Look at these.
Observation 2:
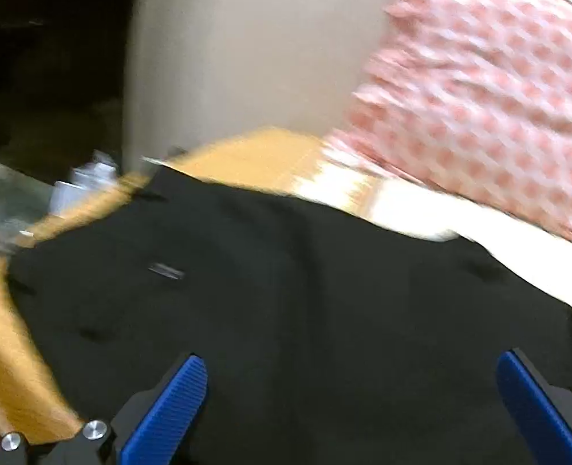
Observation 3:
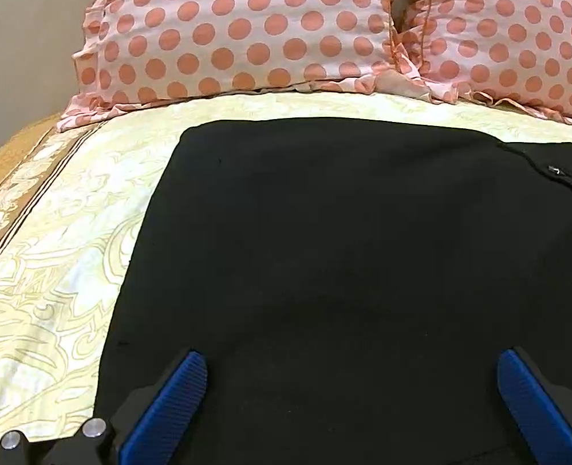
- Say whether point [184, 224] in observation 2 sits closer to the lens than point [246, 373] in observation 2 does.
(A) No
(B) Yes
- (A) No
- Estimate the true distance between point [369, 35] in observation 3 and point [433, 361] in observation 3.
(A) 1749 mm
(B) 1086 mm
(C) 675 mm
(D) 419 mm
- (D) 419 mm
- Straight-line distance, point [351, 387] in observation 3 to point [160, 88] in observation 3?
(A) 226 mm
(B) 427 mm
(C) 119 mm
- (B) 427 mm
